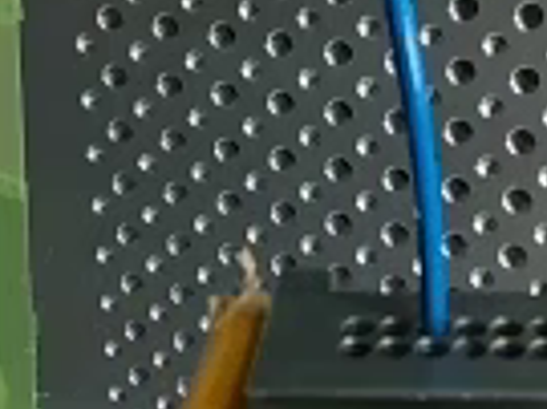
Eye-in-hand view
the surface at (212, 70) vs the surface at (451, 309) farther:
The surface at (212, 70)
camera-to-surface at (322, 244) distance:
413 mm
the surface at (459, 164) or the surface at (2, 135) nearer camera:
The surface at (459, 164)
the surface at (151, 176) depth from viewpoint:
430 mm
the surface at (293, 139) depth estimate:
399 mm
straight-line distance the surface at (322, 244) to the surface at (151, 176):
64 mm
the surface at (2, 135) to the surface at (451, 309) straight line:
351 mm
